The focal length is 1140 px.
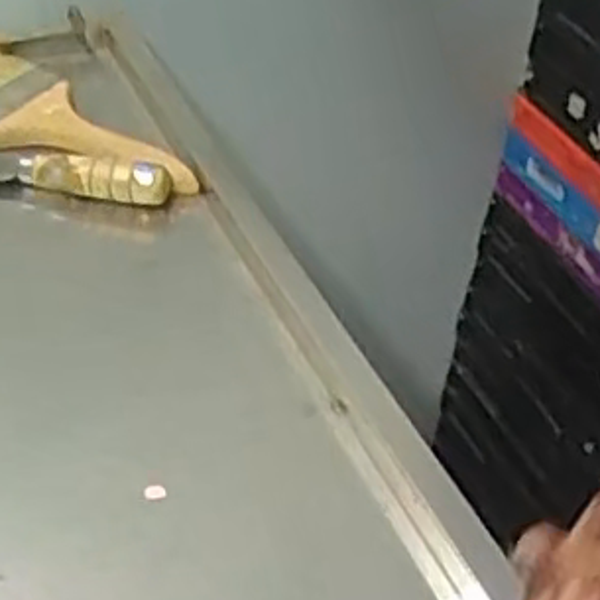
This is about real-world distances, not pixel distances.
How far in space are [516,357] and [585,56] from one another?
371mm

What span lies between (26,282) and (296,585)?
273mm

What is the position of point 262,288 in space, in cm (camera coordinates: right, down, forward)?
(-2.1, -0.7, 64.1)

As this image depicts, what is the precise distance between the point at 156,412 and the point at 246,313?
85 mm

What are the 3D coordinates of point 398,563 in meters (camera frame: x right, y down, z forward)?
(0.042, 0.116, 0.510)

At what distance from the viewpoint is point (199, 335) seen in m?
0.626

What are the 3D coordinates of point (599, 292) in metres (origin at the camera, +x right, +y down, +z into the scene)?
(0.272, -0.007, 1.092)

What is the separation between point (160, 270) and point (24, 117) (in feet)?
0.503

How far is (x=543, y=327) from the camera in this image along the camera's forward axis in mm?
1221

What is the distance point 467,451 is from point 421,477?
2.621 feet

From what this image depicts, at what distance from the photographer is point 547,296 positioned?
1.206 meters

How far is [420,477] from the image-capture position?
0.535 metres

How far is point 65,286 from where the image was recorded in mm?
674

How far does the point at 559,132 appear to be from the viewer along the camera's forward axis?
1.101 metres

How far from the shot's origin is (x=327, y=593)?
1.635 feet

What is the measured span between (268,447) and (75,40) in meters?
0.395

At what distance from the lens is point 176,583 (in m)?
0.498

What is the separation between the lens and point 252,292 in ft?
2.109
